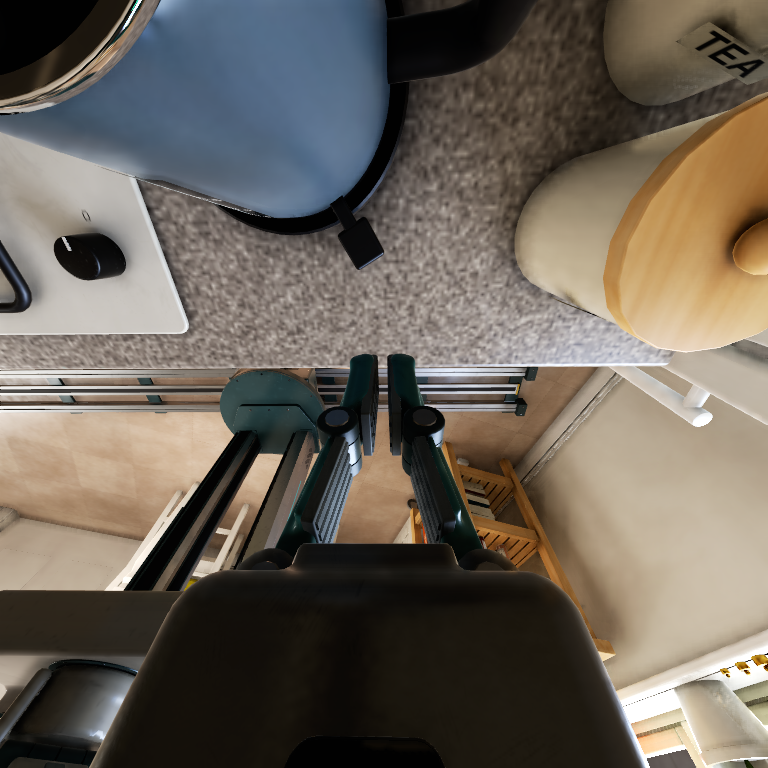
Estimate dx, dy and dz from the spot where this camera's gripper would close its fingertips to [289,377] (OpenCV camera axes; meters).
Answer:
(-0.364, -0.028, 0.971)

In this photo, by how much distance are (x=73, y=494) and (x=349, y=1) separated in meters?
2.772

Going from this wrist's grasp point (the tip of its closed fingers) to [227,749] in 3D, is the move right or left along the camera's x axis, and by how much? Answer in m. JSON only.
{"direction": "left", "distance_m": 0.018}

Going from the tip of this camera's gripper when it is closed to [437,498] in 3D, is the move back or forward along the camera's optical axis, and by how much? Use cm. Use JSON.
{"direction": "back", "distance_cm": 6.0}

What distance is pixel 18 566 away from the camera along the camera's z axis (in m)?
1.762

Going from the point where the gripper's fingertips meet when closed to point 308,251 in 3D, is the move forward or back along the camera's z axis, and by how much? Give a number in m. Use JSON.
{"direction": "forward", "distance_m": 0.122}

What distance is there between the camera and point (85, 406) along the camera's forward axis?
1438 millimetres

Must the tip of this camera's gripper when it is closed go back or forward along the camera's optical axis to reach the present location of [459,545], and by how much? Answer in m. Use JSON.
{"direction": "back", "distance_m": 0.062}

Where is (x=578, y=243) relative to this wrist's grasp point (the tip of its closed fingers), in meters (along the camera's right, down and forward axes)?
(0.113, -0.085, 0.030)

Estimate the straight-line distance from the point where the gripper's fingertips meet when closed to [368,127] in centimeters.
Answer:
14.6

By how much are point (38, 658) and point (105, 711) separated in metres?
0.138

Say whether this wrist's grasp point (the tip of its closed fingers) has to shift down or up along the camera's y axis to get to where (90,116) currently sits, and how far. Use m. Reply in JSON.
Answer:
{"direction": "up", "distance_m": 0.060}

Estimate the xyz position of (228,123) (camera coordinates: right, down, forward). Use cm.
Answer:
(-4.3, -7.3, 8.0)

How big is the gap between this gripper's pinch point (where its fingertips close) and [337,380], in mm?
1272

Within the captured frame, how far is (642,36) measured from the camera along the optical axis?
16.8 centimetres

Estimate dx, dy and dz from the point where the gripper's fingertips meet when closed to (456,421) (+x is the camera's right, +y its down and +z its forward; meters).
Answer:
(0.380, 0.193, 1.368)

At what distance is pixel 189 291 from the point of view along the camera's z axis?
278 millimetres

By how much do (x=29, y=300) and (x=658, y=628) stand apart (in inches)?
60.80

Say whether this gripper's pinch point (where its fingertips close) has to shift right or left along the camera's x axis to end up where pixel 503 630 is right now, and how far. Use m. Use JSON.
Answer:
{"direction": "right", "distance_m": 0.019}

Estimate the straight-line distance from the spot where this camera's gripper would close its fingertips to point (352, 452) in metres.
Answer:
0.040
